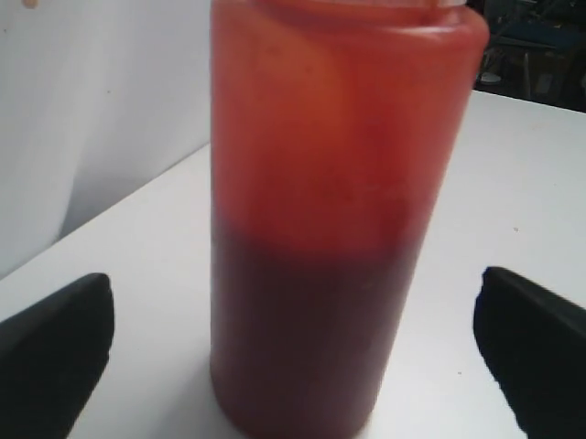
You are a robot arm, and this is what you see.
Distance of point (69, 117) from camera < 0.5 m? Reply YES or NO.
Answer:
YES
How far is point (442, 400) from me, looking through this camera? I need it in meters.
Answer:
Approximately 0.192 m.
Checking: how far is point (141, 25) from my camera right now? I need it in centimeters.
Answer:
I'd estimate 26.5 cm.
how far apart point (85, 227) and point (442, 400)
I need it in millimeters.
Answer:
The distance is about 216 mm.
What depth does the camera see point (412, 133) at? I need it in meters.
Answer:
Close to 0.103 m.
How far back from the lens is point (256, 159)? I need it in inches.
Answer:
Maybe 4.4 in.
